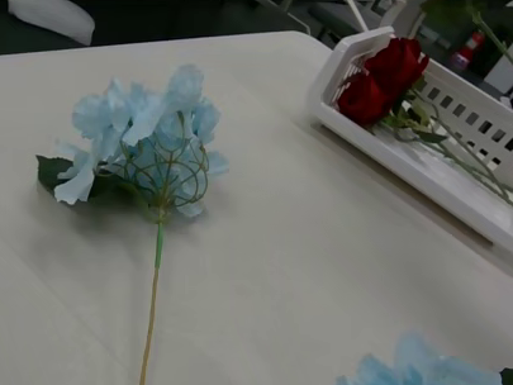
A vertical partition drawn in the image halfway between the blue flower at (164, 151) and the red rose at (399, 63) splits the picture in two. Which part holds the blue flower at (164, 151): right or left? Answer: left
Seen by the camera, which item is not farther right, the blue flower at (164, 151) or the red rose at (399, 63)? Answer: the blue flower
If you set aside whichever of the blue flower at (164, 151) and the red rose at (399, 63) is farther from the camera, is the blue flower at (164, 151) what remains? Answer: yes
If I tell someone to run a cable straight from the camera to one object, which needs less cable, the blue flower at (164, 151) or the red rose at (399, 63)? Answer: the blue flower
